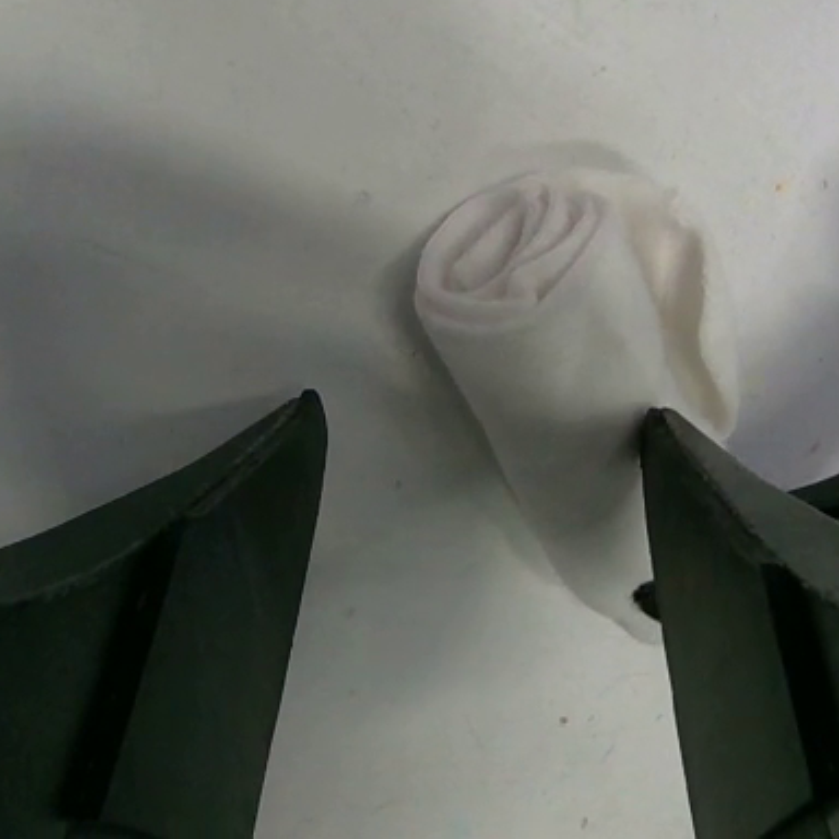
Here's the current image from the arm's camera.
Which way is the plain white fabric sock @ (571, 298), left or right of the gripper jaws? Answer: right
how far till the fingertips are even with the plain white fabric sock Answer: 1.9 centimeters
